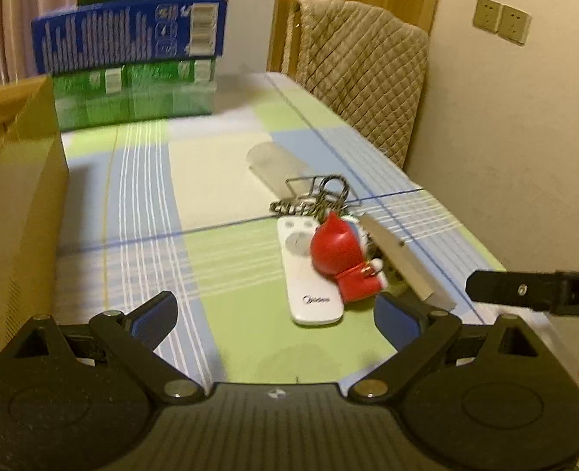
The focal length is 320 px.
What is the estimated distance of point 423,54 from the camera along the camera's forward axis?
2.401 feet

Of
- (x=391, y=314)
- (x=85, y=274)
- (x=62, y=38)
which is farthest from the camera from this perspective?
(x=62, y=38)

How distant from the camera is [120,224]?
28.6 cm

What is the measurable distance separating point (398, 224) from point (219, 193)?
0.654 ft

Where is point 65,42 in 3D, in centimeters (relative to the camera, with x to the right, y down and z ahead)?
(-30.0, -25.4, 29.9)

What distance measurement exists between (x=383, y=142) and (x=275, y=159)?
0.601m

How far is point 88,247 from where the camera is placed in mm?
259

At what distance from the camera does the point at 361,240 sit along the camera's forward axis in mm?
238

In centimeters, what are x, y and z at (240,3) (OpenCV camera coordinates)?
(-13.1, -64.1, 72.6)

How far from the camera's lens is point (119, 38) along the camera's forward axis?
33.3 cm

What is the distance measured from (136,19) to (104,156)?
0.192m

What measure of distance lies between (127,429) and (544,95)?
2.884 ft

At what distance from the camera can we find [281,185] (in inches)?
13.55

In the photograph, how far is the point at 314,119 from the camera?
1.700 feet

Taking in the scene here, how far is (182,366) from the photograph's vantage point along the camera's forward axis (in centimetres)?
20.1

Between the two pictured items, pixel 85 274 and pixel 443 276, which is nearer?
pixel 85 274

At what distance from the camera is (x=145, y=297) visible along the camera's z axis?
0.774 ft

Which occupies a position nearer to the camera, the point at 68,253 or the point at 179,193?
the point at 68,253

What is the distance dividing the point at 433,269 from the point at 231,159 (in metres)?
0.268

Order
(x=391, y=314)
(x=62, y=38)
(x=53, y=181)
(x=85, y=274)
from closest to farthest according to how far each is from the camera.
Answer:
(x=391, y=314)
(x=85, y=274)
(x=53, y=181)
(x=62, y=38)

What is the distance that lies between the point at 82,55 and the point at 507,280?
1.685 ft

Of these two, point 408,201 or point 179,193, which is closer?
point 179,193

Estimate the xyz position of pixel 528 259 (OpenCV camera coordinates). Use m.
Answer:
(0.631, 0.073, 0.685)
